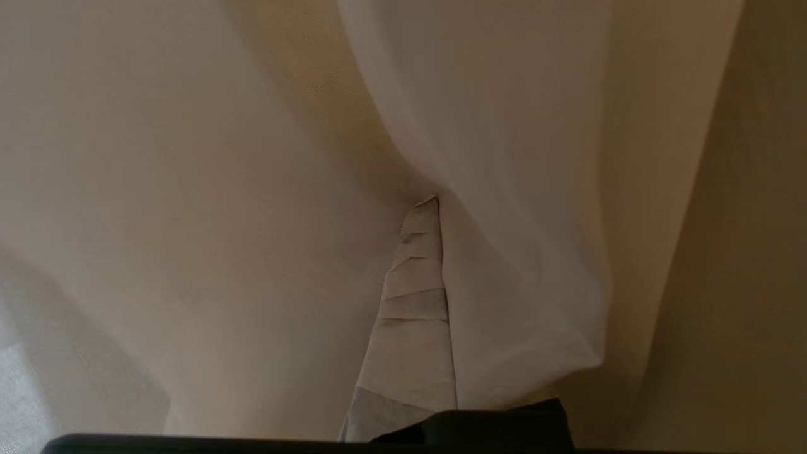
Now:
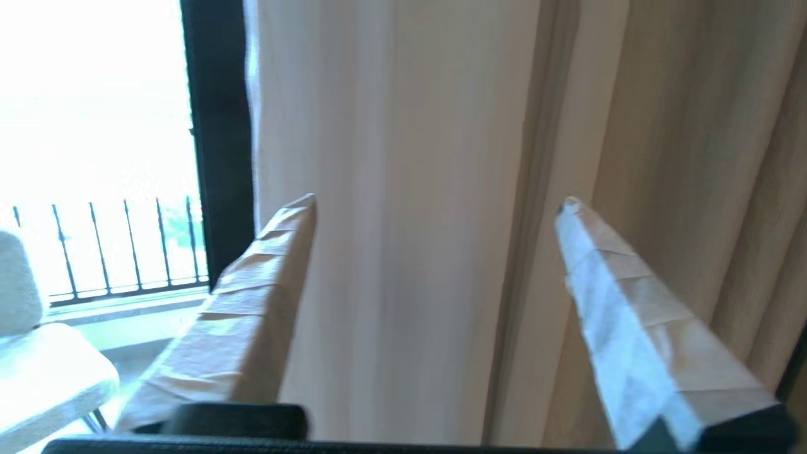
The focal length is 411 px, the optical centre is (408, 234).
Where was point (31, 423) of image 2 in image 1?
out of view
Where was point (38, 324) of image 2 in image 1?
out of view
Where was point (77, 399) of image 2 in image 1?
out of view
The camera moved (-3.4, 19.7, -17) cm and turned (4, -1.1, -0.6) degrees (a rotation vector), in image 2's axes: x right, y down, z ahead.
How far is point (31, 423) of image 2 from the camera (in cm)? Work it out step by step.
In image 1: out of view, so can't triangulate
Estimated depth: about 104.8 cm
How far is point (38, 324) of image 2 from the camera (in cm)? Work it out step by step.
In image 1: out of view, so can't triangulate
Estimated depth: about 138.0 cm
